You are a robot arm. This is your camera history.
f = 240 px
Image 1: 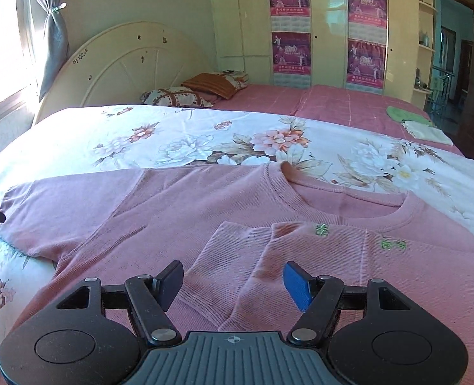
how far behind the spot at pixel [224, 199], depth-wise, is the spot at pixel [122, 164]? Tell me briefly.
About 10.4 centimetres further away.
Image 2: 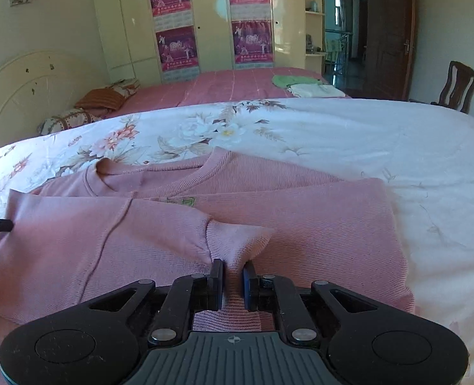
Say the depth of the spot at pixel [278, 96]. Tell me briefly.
Estimated at 116.2 centimetres.
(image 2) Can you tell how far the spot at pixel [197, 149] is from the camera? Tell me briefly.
Maybe 32.0 centimetres.
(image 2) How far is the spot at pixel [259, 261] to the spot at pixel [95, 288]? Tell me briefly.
Estimated: 13.2 centimetres.
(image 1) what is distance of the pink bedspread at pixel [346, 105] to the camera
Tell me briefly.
About 128.0 centimetres from the camera.
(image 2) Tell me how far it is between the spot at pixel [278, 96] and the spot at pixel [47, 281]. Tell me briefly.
Estimated: 122.4 centimetres.
